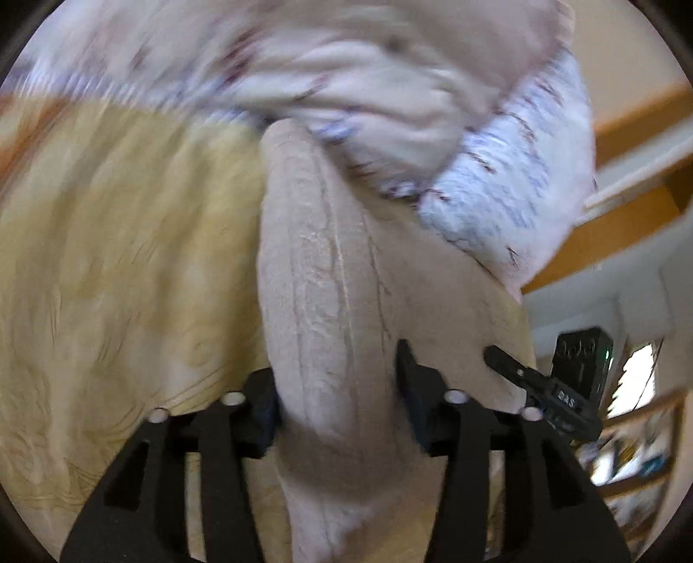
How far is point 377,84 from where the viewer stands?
0.492ft

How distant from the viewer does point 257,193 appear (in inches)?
5.98

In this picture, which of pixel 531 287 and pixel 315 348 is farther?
pixel 531 287

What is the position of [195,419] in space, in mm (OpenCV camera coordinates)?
(-50, 46, 71)

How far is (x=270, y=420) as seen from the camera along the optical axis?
0.252ft

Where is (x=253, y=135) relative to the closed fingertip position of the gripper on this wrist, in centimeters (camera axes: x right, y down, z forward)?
(-6.6, -14.1, 3.3)

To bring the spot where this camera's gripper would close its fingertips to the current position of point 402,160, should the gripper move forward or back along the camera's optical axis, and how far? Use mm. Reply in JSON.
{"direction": "forward", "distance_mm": 75}

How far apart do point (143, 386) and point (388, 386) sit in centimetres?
10.5

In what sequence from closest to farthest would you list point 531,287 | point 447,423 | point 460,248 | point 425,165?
point 447,423 < point 425,165 < point 460,248 < point 531,287

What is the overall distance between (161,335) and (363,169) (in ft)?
0.617

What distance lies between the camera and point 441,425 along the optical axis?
0.073m

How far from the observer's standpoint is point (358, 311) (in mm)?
102

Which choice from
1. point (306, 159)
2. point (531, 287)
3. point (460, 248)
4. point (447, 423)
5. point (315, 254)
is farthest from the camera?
point (531, 287)

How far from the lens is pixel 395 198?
0.855ft

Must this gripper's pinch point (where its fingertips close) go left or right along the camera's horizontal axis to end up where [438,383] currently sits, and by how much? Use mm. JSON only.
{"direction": "right", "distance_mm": 35}

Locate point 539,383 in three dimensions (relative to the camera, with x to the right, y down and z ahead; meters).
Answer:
(0.170, 0.087, 0.174)

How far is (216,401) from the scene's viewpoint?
3.00 inches

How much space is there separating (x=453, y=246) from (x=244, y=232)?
258 mm

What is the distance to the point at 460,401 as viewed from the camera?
0.077 metres

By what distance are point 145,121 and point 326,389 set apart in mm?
201

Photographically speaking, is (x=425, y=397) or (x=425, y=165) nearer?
(x=425, y=397)

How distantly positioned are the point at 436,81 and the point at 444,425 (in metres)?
0.237

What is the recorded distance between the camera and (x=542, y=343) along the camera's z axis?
11.777 ft

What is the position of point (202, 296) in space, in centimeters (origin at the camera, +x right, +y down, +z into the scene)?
(-6.7, 0.6, 11.2)

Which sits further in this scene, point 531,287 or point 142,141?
point 531,287

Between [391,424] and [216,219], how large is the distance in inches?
5.33

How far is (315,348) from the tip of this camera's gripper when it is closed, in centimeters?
4.2
